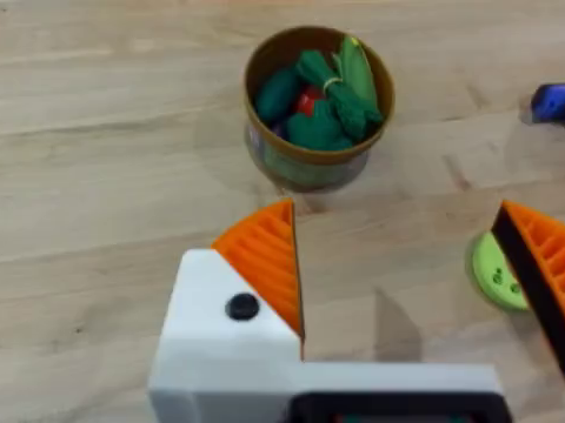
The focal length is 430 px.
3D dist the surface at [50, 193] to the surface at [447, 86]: 38.0 cm
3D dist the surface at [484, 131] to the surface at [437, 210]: 10.5 cm
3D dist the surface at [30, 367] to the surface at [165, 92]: 24.9 cm
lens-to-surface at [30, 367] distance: 30.9 cm
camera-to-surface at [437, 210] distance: 37.2 cm
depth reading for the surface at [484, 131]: 41.0 cm
